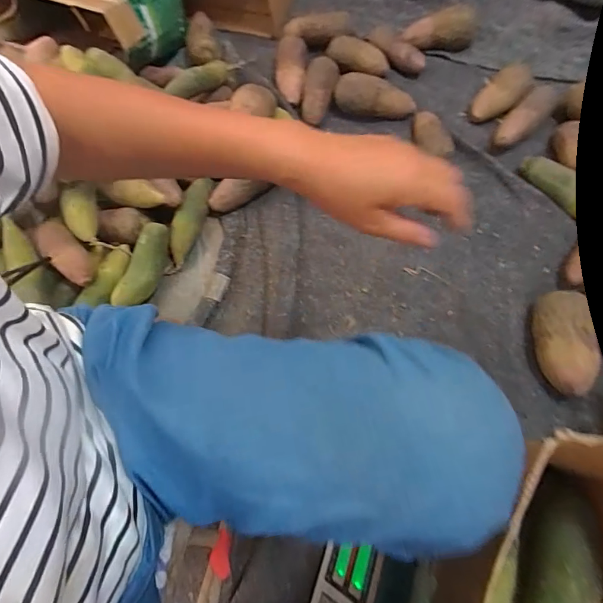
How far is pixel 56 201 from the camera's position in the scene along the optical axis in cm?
73.4

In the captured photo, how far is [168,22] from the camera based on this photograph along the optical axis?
2.797ft

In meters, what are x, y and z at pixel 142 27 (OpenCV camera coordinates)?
(-0.326, -0.561, 0.808)

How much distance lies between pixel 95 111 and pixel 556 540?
1.794ft

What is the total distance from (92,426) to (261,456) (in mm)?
150

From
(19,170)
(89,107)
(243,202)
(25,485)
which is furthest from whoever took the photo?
(243,202)

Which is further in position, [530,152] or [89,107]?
[530,152]

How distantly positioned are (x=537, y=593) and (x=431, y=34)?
1.02 meters

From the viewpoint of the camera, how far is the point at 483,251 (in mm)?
740

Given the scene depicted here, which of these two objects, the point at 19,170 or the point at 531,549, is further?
the point at 531,549

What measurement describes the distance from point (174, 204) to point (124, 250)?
127 millimetres

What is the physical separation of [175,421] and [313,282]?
50.3cm

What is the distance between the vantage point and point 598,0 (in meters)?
0.88

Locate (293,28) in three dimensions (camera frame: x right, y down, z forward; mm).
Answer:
(-19, -640, 926)

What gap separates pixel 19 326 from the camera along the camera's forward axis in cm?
23.8

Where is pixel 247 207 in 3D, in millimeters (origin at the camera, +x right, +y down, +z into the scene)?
(-108, -189, 795)

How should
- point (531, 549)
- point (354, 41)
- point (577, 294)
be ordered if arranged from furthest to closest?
1. point (354, 41)
2. point (577, 294)
3. point (531, 549)

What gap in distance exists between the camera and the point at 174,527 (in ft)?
1.43

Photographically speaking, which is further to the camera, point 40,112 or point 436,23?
point 436,23

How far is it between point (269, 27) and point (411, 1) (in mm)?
366

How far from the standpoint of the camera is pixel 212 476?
0.25 metres

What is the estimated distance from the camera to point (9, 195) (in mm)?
241

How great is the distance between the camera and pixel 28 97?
0.797 feet
